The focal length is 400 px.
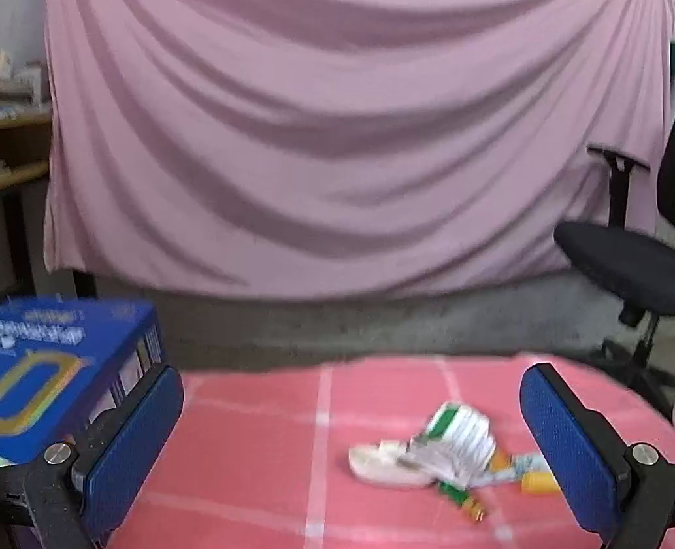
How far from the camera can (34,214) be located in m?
1.004

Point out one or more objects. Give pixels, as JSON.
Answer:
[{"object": "blue box", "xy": [6, 394]}]

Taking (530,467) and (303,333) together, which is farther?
(303,333)

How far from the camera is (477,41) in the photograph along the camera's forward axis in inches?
33.17

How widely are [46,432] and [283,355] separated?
1069 mm

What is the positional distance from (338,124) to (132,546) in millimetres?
894

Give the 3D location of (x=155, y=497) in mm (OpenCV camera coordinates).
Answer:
(-96, 118, 173)

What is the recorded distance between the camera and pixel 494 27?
830 mm

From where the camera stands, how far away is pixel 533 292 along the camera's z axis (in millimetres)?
1145

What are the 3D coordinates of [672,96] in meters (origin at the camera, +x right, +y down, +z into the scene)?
(1.054, -0.543, 0.835)

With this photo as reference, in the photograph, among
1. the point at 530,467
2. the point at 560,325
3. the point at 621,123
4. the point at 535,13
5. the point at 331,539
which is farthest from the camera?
the point at 560,325

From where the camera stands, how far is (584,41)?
82.6 cm

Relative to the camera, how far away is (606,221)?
0.959 metres

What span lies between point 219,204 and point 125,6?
58.8cm

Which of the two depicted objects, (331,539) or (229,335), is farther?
(229,335)

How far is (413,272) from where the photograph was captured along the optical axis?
1007 mm

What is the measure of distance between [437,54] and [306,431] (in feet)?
3.014

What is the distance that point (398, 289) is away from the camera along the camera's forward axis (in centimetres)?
103.2
